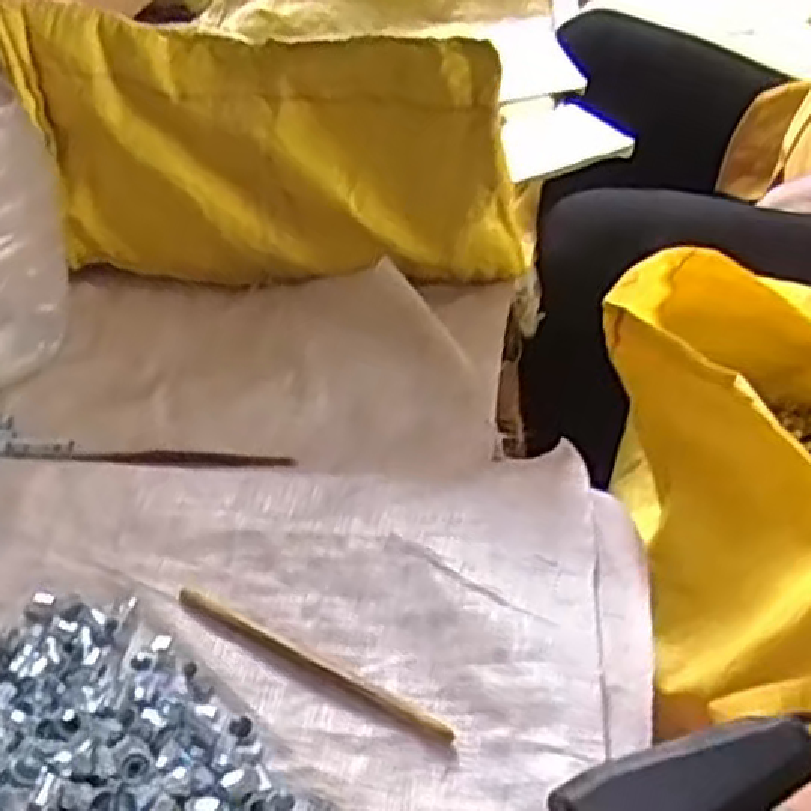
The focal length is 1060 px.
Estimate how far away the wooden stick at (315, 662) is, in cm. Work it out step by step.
Edges: (179, 591), (456, 739)
Physical size: about 13.9 cm
Size in pixels = sqrt((456 - 179)^2 + (739 - 591)^2) = 314 px
Depth = focal length * physical size / size in pixels = 1060 * 13.9 / 314 = 46.9 cm
